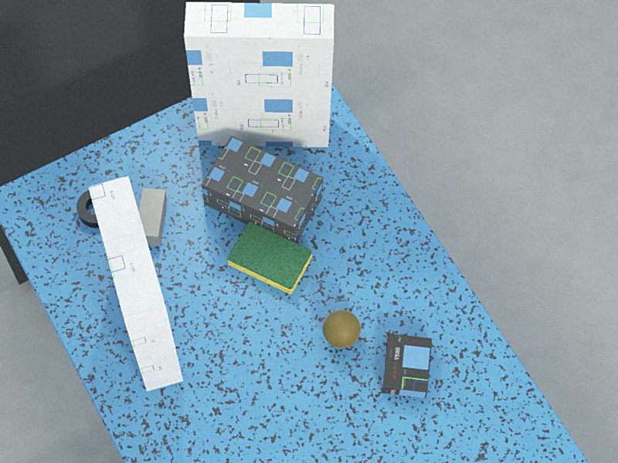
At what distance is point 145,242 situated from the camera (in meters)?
1.692

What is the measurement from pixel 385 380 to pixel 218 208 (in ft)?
1.259

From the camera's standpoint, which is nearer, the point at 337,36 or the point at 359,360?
the point at 359,360

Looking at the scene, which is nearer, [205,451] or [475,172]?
[205,451]

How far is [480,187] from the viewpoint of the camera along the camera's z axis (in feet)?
9.429

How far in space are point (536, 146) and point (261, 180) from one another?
112.1 cm

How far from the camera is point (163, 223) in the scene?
2014 mm

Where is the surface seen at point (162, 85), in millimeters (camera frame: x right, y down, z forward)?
(-272, -272, 2401)

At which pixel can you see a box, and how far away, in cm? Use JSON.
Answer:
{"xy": [136, 282], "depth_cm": 166.8}

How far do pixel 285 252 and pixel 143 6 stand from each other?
515 mm

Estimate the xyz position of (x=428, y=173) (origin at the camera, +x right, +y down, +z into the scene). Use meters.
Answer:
(0.266, -0.130, 2.888)

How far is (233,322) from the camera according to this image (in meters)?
1.948

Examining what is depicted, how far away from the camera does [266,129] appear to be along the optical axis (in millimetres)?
2028

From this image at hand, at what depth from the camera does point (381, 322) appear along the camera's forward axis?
195.0 centimetres

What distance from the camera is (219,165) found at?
1.983 m

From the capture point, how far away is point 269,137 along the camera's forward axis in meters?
2.052

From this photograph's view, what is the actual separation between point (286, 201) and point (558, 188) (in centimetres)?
109.1
